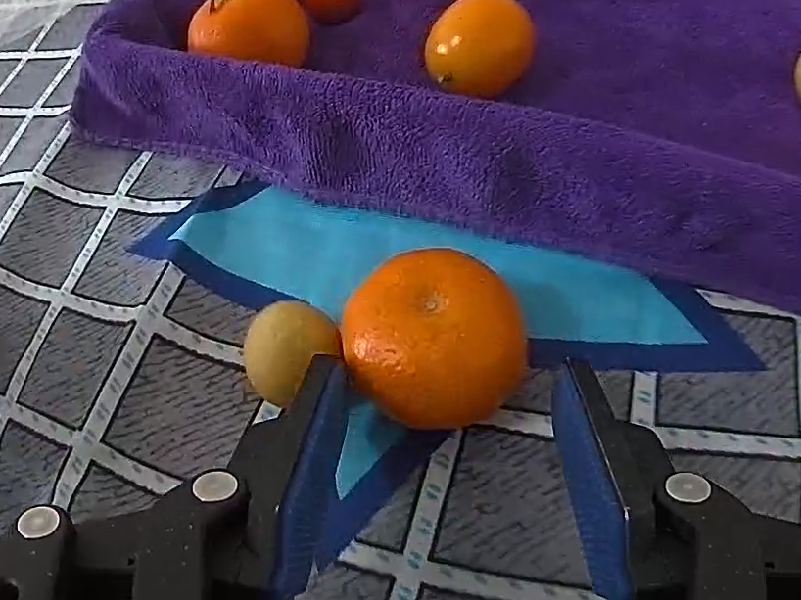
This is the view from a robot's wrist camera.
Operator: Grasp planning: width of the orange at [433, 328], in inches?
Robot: 1.5
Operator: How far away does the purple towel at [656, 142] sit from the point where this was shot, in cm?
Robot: 12.6
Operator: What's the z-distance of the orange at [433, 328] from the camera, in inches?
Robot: 4.6
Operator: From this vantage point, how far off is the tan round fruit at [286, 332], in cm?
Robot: 12.5
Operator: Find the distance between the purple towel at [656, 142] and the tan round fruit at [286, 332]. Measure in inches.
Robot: 3.5
